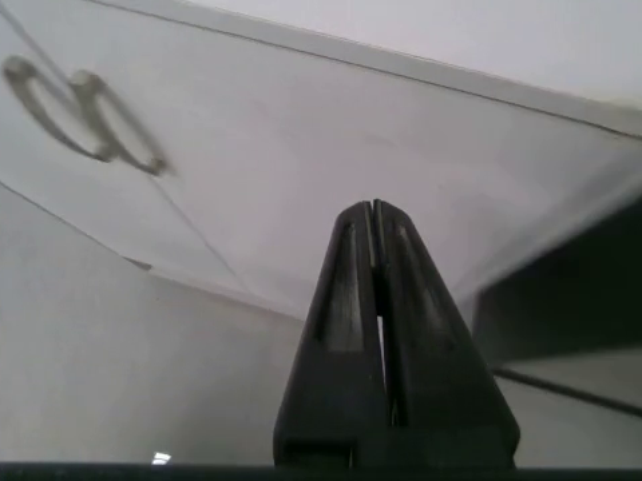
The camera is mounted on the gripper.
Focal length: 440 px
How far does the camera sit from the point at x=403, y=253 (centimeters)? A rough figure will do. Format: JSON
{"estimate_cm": 11}
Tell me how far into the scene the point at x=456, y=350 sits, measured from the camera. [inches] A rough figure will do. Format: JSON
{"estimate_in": 4}
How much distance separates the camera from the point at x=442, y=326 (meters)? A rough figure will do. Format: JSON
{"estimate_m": 0.10}
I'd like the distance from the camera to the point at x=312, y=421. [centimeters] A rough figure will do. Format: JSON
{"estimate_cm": 8}
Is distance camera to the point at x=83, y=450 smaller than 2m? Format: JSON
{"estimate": true}
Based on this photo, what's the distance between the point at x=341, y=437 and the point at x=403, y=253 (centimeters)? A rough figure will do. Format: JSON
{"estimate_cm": 5}
